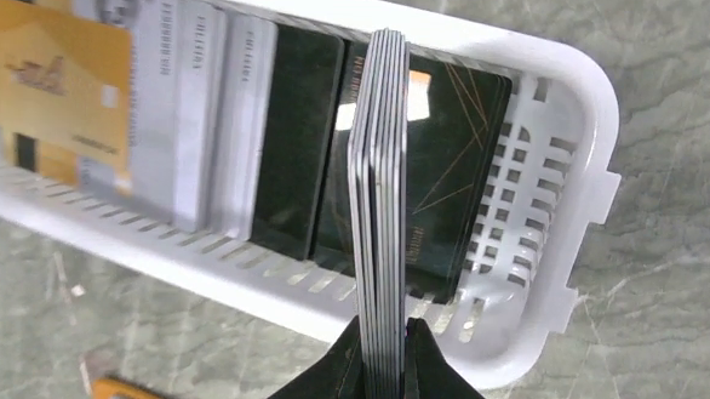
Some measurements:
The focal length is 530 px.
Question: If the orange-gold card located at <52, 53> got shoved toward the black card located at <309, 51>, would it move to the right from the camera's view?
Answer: Yes.

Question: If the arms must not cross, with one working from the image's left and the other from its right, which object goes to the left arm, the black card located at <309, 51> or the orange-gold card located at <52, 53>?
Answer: The orange-gold card.

